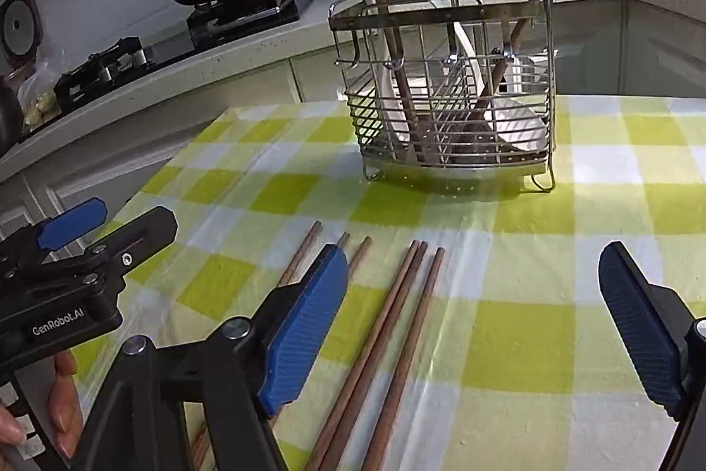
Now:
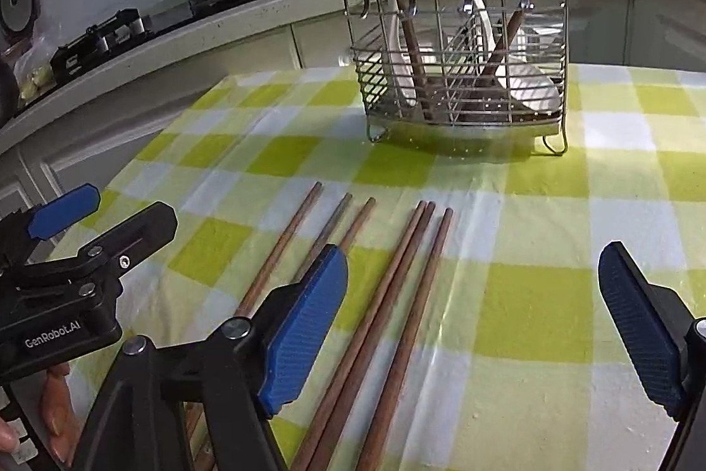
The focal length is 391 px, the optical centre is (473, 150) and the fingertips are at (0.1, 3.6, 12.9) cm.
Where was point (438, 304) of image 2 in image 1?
[429, 340]
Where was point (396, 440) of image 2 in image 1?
[391, 464]
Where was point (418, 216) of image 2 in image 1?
[411, 255]
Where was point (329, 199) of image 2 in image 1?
[327, 238]
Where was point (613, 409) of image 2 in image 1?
[592, 437]
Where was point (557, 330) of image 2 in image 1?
[541, 363]
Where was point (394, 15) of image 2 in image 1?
[384, 65]
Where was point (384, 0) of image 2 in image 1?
[374, 49]
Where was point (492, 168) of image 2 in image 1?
[482, 206]
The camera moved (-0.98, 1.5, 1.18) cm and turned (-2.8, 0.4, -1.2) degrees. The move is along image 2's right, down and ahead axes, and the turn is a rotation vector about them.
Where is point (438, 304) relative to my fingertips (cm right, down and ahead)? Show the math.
Match in image 1: (429, 340)
Lens distortion: too large to triangulate
Depth ≈ 19.1 cm
Right of the camera ≈ -1.8 cm
Down from the camera ≈ 8.0 cm
From the fingertips = (right, down, depth) - fingertips = (-1.8, 8.0, 19.1) - (0.1, 3.6, 12.9) = (-1.9, 4.4, 6.2) cm
Between the fingers? no
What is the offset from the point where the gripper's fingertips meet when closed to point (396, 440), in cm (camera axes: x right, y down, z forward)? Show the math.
Match in image 1: (391, 464)
Lens distortion: too large to triangulate
Depth ≈ 13.1 cm
Right of the camera ≈ -3.3 cm
Down from the camera ≈ 12.4 cm
From the fingertips = (right, down, depth) - fingertips = (-3.3, 12.4, 13.1) - (0.1, 3.6, 12.9) = (-3.4, 8.8, 0.2) cm
Between the fingers? no
